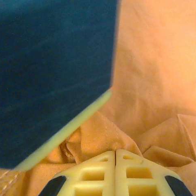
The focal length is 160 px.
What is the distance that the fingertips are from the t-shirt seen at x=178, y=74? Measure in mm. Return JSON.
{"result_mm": 121}
